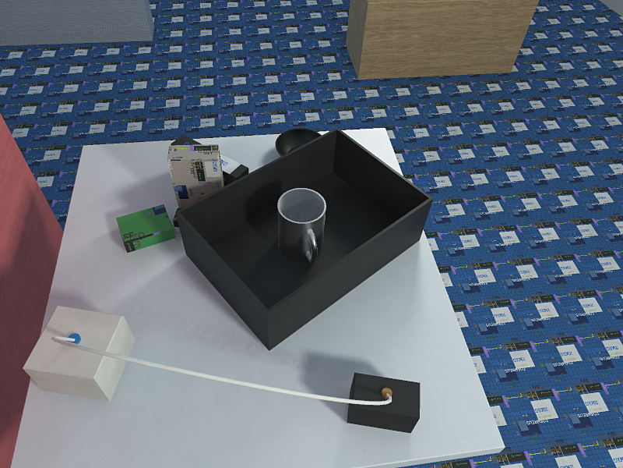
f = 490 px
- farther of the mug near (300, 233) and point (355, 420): The mug near (300, 233)
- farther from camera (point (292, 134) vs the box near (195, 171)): Point (292, 134)
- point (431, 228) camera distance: 206cm
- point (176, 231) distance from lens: 98cm
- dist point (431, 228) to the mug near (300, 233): 130cm
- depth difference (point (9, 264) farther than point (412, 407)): 34cm
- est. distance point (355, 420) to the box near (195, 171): 51cm
